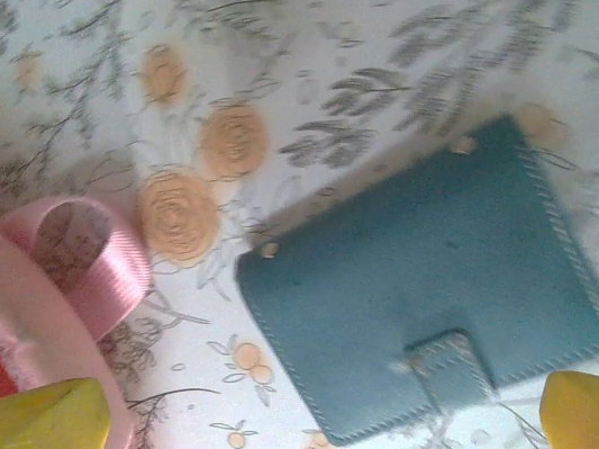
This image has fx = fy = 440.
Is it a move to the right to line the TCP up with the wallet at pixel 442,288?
Yep

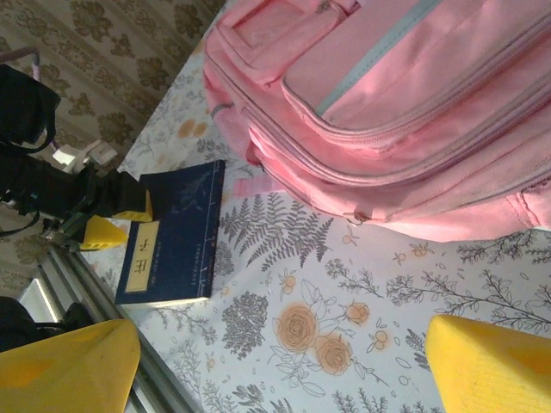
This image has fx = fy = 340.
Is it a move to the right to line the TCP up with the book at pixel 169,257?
Nope

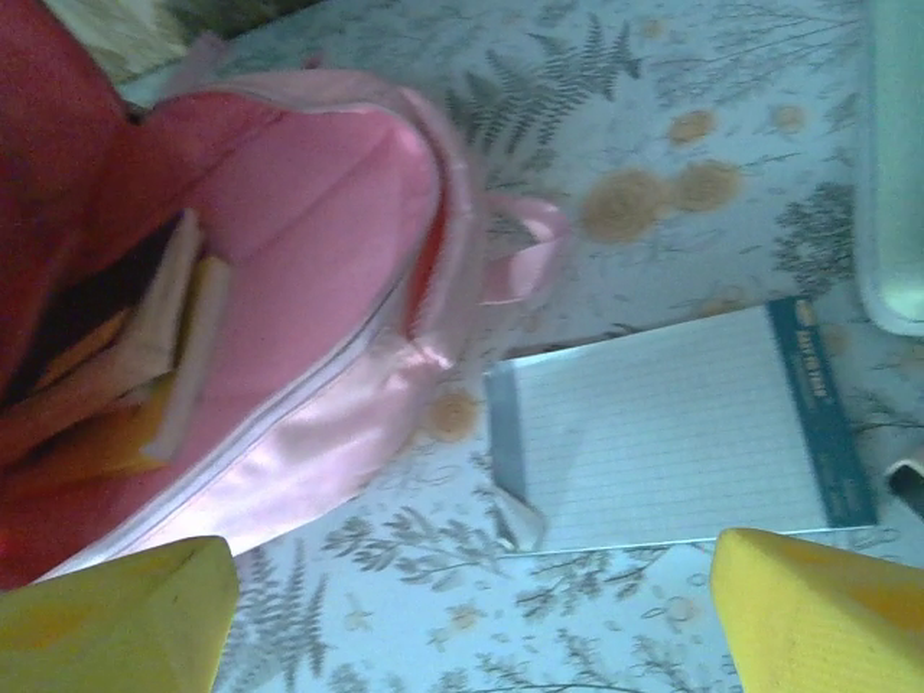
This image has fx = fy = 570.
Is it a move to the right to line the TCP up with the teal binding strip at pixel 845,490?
Yep

